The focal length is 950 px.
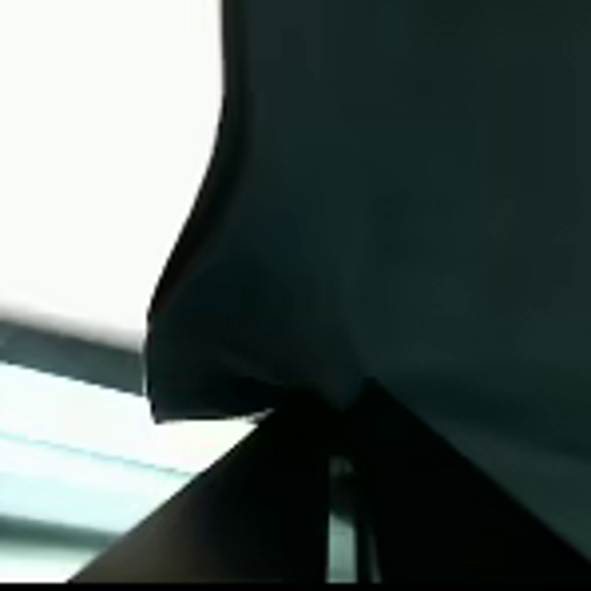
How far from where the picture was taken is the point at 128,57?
6.50 inches

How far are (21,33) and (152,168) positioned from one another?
0.033 metres

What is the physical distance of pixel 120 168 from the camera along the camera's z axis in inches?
6.84

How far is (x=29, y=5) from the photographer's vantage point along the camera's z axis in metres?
0.158

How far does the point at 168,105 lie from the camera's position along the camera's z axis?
170mm

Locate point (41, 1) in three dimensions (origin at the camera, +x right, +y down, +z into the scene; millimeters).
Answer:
(-42, -49, 158)

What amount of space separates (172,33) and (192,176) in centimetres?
2.7

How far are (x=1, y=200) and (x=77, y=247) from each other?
1.6 centimetres

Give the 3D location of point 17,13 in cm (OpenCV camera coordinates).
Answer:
(-4.6, -4.7, 15.8)

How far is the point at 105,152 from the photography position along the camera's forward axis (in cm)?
17.2

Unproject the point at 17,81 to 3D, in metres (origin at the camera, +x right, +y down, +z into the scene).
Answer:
(-0.047, -0.037, 0.163)

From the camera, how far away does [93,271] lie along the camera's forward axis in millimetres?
183

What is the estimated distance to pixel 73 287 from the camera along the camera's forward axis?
0.184 metres

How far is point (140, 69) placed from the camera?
166mm

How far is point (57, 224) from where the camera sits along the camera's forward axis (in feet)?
0.579
